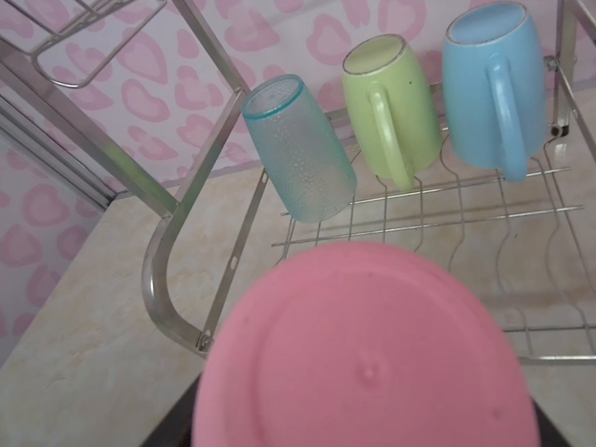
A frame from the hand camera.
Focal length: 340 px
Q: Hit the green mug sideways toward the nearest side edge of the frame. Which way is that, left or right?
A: Right
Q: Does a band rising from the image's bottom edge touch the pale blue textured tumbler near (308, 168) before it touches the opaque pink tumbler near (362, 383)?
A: No
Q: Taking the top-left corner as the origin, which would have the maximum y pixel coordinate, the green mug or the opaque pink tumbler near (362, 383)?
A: The opaque pink tumbler
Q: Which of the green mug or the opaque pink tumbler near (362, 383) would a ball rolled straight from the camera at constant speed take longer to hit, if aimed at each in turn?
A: The green mug
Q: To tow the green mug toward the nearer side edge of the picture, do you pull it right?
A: Yes
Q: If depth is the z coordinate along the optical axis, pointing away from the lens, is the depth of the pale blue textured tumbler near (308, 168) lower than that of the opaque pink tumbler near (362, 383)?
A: No
